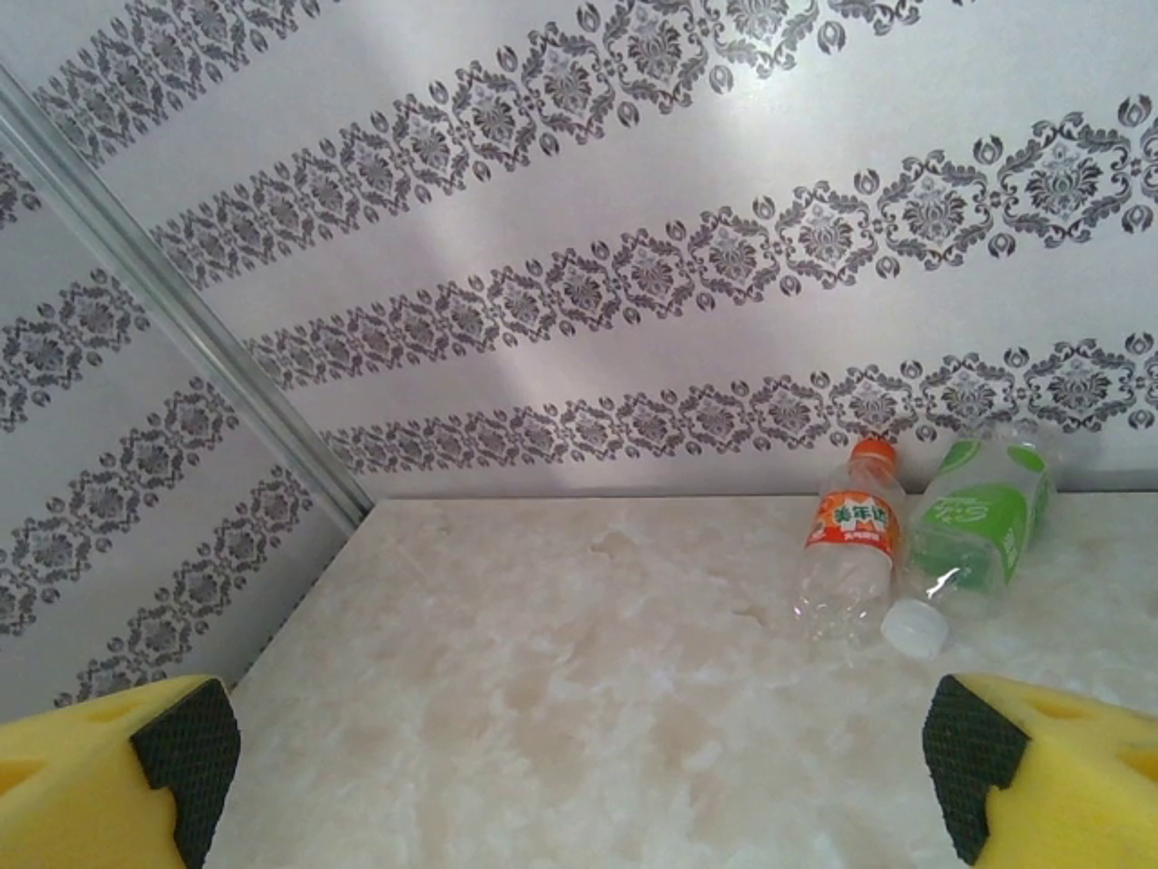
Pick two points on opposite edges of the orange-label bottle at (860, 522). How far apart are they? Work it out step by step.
True span ≈ 5.0 cm
Endpoints: (816, 515), (898, 529)
Span in pixels = √((898 − 816)² + (529 − 515)²) = 83 px
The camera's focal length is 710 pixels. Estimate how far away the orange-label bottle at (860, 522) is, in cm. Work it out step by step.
Distance = focal length × true span / span in pixels = 710 × 5.0 / 83 = 42.8 cm
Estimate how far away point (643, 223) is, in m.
0.471
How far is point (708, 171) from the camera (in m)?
0.428
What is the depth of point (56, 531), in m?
0.647
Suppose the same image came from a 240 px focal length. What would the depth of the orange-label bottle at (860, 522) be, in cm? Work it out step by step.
Distance = focal length × true span / span in pixels = 240 × 5.0 / 83 = 14.5 cm
